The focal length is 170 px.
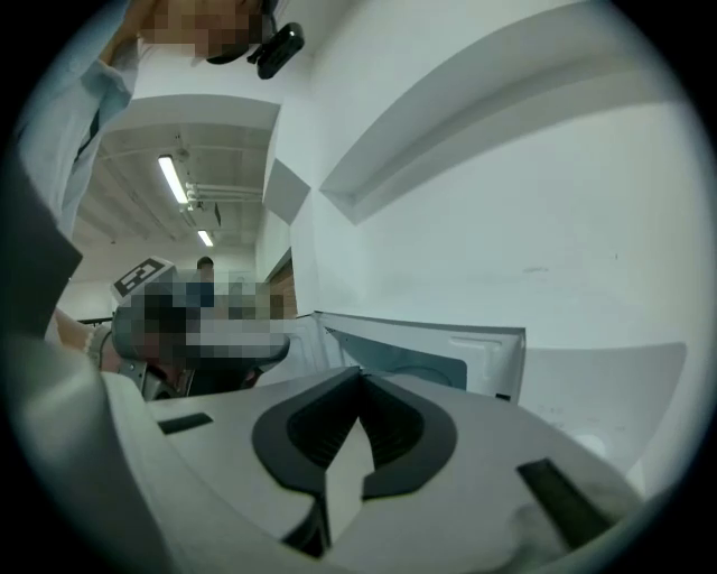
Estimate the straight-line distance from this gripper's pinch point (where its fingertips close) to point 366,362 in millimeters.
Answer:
345

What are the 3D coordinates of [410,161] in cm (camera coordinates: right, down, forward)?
(15.9, -38.1, 44.8)

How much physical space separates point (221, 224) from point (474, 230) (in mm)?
4498

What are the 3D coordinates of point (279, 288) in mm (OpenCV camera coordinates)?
(-1129, 62, 2257)

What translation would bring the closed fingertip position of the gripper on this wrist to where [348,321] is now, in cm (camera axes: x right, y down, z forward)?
(-0.9, 0.2, 14.3)

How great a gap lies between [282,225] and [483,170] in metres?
1.400

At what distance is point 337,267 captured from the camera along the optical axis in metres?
0.643

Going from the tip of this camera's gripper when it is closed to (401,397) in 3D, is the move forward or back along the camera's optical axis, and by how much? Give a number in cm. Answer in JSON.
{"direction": "back", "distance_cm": 3.8}

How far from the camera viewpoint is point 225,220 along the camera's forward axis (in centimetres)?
297.7

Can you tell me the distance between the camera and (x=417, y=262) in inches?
18.85

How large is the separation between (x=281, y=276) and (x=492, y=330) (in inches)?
89.96

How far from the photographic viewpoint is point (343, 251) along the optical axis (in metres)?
0.664

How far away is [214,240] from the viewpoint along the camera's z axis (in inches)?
140.78

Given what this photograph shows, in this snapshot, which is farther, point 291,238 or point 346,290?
point 291,238

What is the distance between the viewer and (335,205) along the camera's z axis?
66.5 centimetres

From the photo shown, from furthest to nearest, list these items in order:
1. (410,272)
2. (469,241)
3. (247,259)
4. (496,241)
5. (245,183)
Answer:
(247,259) → (245,183) → (410,272) → (469,241) → (496,241)

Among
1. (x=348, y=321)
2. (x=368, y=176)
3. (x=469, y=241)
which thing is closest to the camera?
(x=348, y=321)

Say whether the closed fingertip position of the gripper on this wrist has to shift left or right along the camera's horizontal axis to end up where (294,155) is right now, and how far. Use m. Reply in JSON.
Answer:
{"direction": "left", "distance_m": 0.267}

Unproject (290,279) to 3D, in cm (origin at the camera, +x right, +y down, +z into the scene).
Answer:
(-76.6, -5.1, 180.5)

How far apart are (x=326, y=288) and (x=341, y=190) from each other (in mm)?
418

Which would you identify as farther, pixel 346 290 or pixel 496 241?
pixel 346 290

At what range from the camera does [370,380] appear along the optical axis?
0.088m

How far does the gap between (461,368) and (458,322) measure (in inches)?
12.66

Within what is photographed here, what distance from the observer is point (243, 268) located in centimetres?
393.7

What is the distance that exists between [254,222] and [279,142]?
357.0cm

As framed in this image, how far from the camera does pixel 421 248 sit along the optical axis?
46.2 centimetres

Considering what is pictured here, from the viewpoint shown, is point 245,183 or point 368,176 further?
point 245,183
